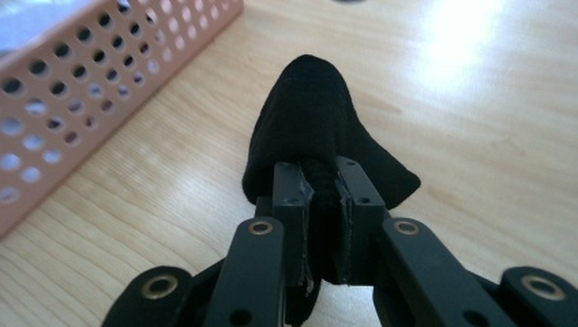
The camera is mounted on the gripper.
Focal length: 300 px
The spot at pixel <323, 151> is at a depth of 3.8 in.
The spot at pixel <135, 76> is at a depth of 8.5 in.
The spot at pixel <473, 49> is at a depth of 9.9 in.
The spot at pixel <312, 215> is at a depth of 3.2 in.
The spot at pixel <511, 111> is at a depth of 8.6 in.
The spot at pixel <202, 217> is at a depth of 7.2 in.
